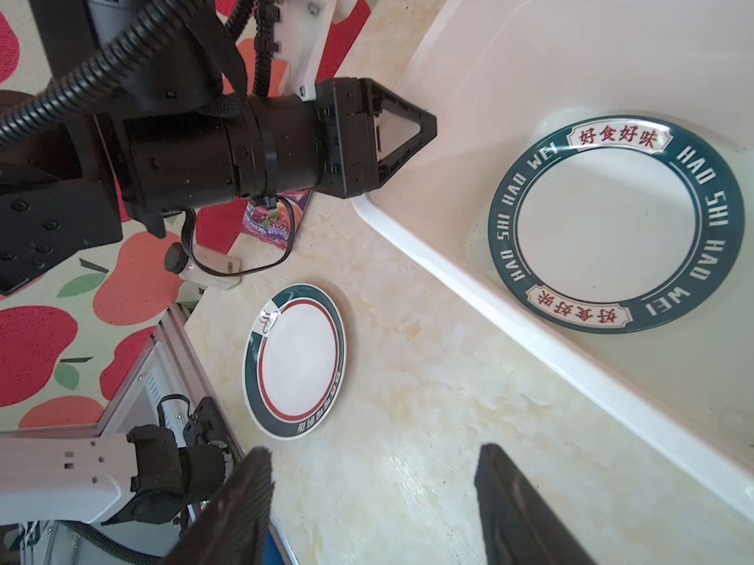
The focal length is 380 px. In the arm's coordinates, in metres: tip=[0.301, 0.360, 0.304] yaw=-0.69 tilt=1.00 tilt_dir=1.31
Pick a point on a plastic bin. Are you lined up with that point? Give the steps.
Plastic bin: pixel (737, 36)
Where the gripper would land, going straight down: (553, 435)
Offset right in the image ≈ 0.163 m
Offset up in the image ≈ 0.215 m
Image right, in the arm's axes = (cos(yaw), sin(yaw)) = (cos(-0.69), sin(-0.69)) = (0.771, -0.637)
Image up, in the arm's axes = (-sin(yaw), cos(yaw)) = (0.637, 0.771)
Move = offset right × image right + offset up × image up = 0.163 × (0.771, -0.637) + 0.215 × (0.637, 0.771) = (0.263, 0.062) m
Goal = tip + move = (0.301, 0.360) + (0.263, 0.062) = (0.564, 0.422) m
Length of the move = √(0.263² + 0.062²) = 0.270 m
Lined up (within 0.02 m)? 0.270 ≥ 0.02, so no
